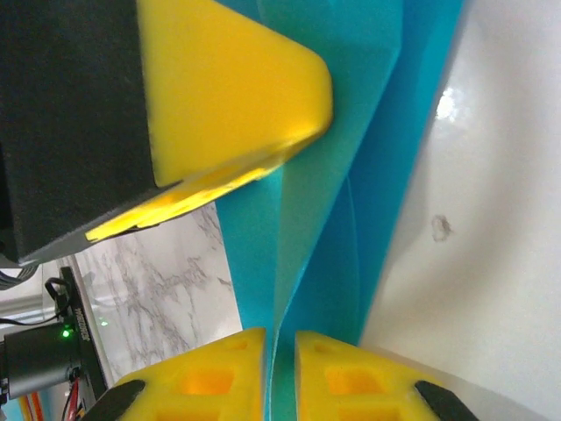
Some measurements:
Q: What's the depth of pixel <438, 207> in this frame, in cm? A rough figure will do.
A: 7 centimeters
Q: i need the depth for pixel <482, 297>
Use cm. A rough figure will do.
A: 6 centimeters
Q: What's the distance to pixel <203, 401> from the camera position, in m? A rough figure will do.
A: 0.06 meters
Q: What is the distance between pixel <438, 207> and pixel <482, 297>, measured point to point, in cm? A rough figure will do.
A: 2 centimeters
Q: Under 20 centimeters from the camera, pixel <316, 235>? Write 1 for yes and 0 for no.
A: 1
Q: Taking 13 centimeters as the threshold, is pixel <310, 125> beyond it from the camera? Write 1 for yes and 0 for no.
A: 0
